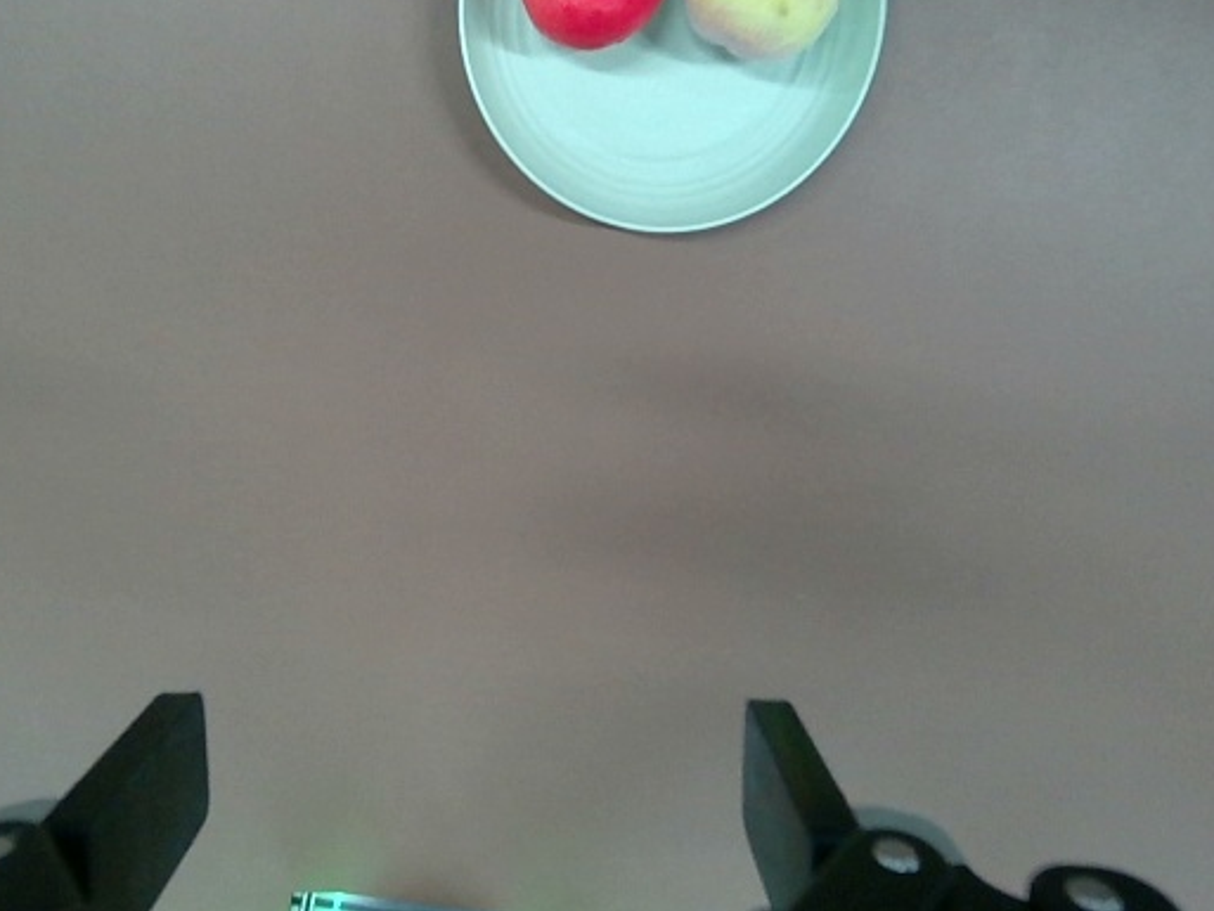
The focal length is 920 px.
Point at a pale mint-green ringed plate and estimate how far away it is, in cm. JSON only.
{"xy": [656, 133], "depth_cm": 51.1}
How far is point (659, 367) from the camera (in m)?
0.555
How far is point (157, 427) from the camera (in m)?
0.549
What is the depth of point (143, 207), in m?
0.512
